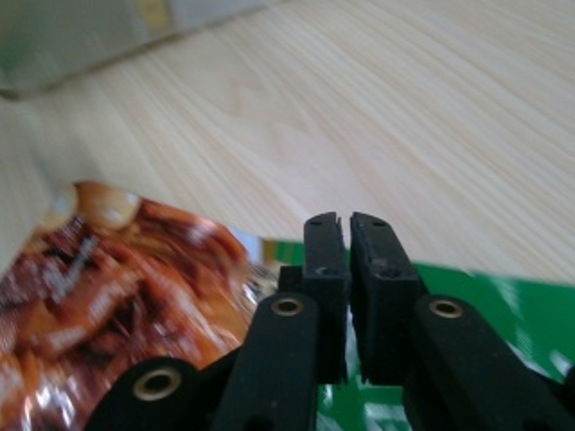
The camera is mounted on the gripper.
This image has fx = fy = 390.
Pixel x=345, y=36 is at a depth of 24.0 cm.
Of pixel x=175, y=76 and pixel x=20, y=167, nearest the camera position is pixel x=20, y=167.
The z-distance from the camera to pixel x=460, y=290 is 14.2 cm.
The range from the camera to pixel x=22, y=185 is 17.8 cm.
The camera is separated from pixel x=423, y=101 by 20.3 cm.
